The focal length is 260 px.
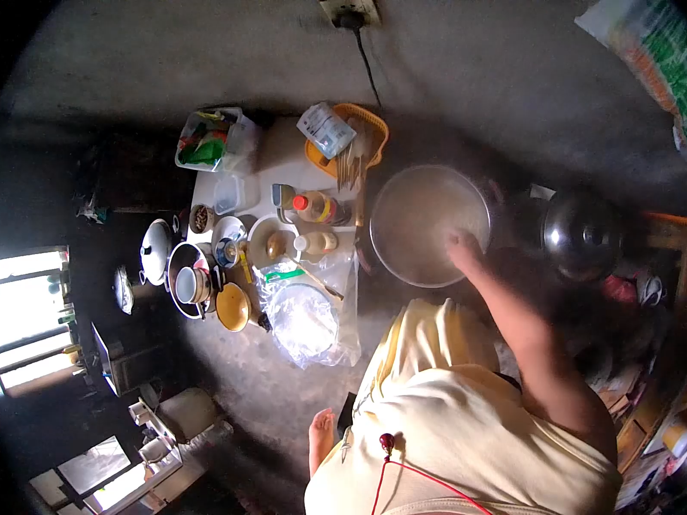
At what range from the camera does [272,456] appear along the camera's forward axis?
191.6 centimetres

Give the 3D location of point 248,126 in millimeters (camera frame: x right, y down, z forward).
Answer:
(-335, -447, 785)

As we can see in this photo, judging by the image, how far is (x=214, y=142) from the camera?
2.574 ft

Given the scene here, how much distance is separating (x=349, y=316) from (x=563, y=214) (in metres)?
0.71

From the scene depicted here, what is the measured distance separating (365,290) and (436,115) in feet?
3.49

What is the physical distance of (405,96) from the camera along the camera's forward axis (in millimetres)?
589

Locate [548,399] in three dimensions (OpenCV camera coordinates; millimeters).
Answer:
(204, 144, 177)

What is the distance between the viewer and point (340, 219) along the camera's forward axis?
756mm

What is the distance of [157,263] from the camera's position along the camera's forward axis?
3.736 feet

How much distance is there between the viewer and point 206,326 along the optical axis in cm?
182.3

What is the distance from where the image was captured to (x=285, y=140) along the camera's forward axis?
0.85 m

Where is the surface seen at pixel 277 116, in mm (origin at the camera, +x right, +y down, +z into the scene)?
(-232, -483, 792)

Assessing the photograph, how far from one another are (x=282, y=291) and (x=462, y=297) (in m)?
0.67

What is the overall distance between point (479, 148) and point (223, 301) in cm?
101.3

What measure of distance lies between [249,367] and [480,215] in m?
1.78

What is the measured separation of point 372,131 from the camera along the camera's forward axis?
0.69 m

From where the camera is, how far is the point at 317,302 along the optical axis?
0.75 meters
